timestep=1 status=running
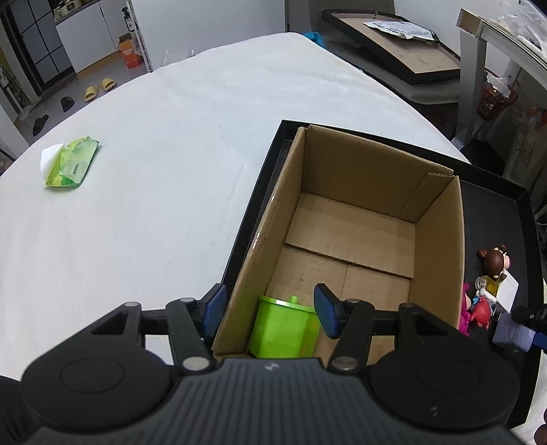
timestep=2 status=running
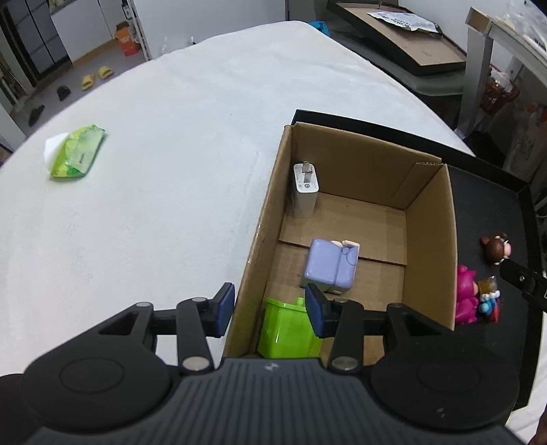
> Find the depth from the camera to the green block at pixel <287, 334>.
0.177 m.
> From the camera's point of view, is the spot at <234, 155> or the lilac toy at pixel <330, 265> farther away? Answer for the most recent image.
The spot at <234, 155>.
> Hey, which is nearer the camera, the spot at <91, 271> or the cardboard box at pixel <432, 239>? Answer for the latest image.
The cardboard box at pixel <432, 239>.
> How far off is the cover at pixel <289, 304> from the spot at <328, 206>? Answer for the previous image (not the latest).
0.132 m.
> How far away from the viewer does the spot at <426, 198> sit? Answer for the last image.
0.216 m.
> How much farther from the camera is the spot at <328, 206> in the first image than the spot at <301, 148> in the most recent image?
0.042 m.
